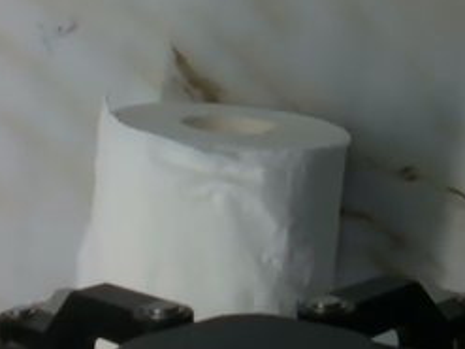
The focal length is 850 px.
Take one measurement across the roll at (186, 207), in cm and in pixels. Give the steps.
Real span ≈ 10.4 cm
Edges: (93, 196), (338, 226)
Span in the image = √((338 - 93)² + (226 - 196)²) = 247 px
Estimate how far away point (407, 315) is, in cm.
15.5
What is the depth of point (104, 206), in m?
0.356
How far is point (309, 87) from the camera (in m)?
0.417
